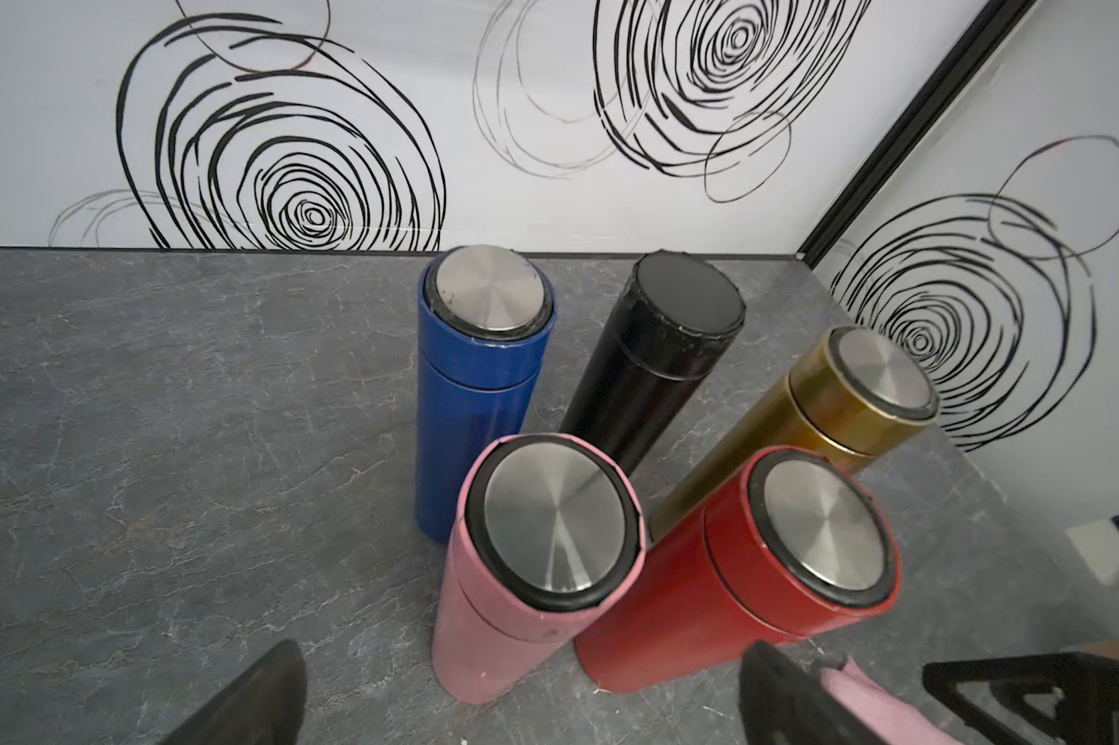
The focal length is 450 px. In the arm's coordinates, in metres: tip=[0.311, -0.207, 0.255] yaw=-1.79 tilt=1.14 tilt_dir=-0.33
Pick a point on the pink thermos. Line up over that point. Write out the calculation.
Pink thermos: at (497, 621)
Going straight down, the gripper lands at: (436, 734)
Error right in the image ≈ 0.003 m
Error up in the image ≈ 0.018 m
Image right, in the arm's axes = (cos(yaw), sin(yaw)) = (cos(-1.79), sin(-1.79)) = (-0.217, -0.976)
Image up, in the arm's axes = (-sin(yaw), cos(yaw)) = (0.976, -0.217)
Move = error right · image right + error up · image up = 0.003 · (-0.217, -0.976) + 0.018 · (0.976, -0.217) = (0.017, -0.007) m
Goal = tip + move = (0.311, -0.207) + (0.017, -0.007) = (0.328, -0.214) m
Distance to move = √(0.017² + (-0.007)²) = 0.018 m
Lined up before the move (within 0.02 m)? 0.018 < 0.02, so yes
